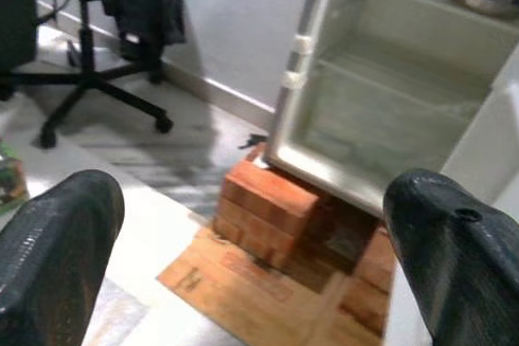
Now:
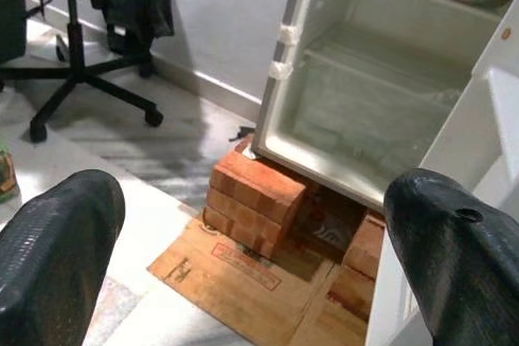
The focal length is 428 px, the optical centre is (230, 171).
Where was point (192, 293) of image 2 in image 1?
[201, 303]
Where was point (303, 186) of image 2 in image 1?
[315, 197]
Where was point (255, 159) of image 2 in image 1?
[267, 168]
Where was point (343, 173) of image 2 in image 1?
[356, 184]
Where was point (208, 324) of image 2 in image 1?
[217, 335]
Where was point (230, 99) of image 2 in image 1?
[241, 107]
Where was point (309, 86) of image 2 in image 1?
[323, 96]
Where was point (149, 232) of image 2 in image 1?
[159, 240]
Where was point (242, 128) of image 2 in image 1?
[252, 136]
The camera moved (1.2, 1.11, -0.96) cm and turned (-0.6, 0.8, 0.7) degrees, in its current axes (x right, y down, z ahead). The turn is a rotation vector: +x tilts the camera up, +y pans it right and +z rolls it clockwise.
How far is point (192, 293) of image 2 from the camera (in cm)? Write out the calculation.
In image 1: (201, 303)
Lens distortion: small
Without the rotation = (201, 303) rotated by (0.6, -0.8, -0.7) degrees = (197, 299)
Shift in y = 299 - 293 = 6 px, too small to triangulate
Estimated depth ≈ 95.3 cm
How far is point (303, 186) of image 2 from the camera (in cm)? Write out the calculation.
In image 1: (315, 197)
Lens distortion: small
Without the rotation = (315, 197) rotated by (0.6, -0.8, -0.7) degrees = (309, 191)
Shift in x = 309 - 303 = 6 px, too small to triangulate
Estimated depth ≈ 99.2 cm
